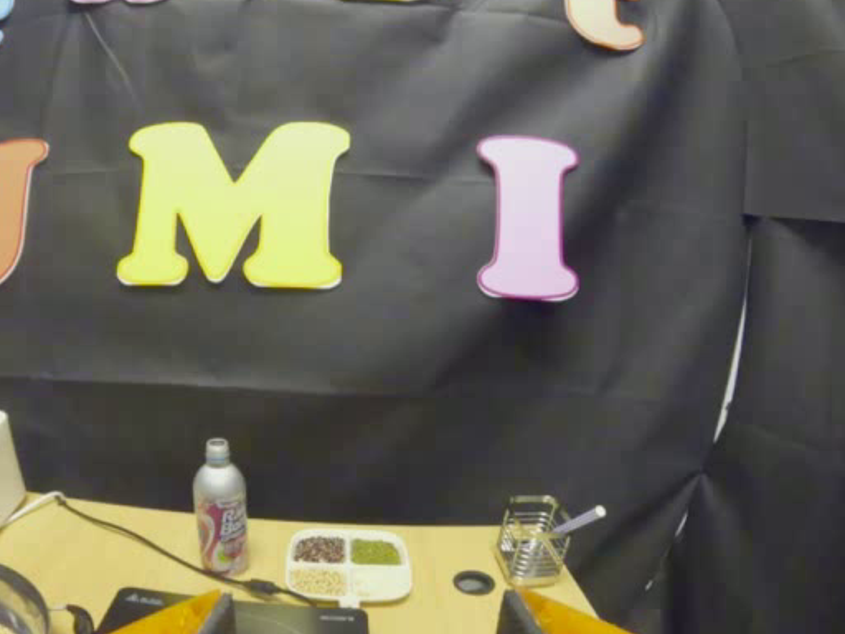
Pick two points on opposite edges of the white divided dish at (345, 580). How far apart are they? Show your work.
Actual size ≈ 15.5 cm
Edges: (286, 567), (410, 567)
Apparent size = 410 - 286 = 124 px
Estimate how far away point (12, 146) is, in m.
0.653
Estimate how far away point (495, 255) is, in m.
0.750
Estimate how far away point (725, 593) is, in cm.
72.5
